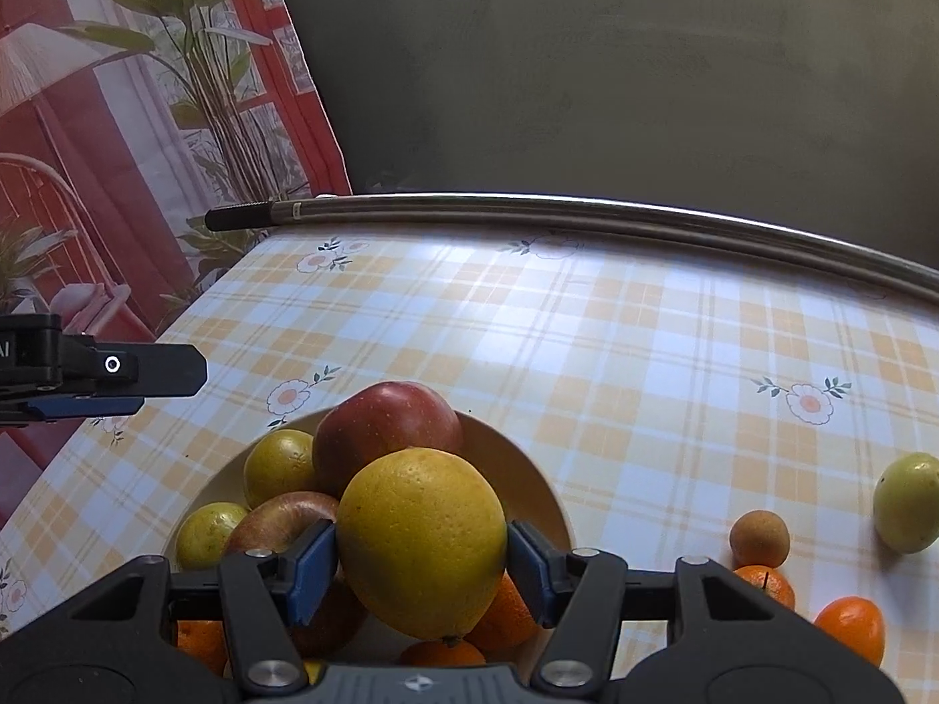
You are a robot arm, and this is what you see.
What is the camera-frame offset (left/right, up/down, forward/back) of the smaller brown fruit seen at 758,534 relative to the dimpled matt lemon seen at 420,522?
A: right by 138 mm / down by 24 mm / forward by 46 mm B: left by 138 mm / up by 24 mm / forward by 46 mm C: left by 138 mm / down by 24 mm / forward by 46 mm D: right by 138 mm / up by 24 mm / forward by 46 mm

A

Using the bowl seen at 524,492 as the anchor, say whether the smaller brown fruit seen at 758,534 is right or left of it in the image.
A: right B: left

A

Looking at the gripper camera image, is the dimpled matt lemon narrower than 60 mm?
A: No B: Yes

B

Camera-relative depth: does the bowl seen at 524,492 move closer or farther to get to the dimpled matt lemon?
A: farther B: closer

B

